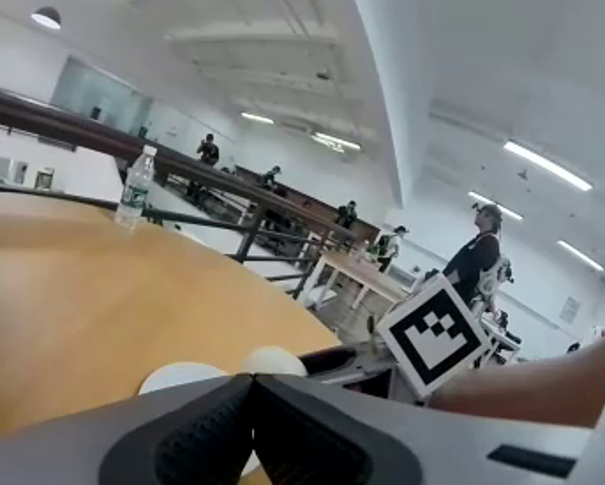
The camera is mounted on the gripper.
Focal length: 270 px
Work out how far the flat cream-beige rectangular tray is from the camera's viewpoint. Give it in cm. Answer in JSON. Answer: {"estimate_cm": null}
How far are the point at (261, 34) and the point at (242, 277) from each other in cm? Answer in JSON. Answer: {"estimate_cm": 412}
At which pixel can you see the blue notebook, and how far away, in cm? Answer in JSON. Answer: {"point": null, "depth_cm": null}
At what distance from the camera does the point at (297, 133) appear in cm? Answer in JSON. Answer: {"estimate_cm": 564}
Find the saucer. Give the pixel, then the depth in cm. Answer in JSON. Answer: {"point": [179, 376], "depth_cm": 27}
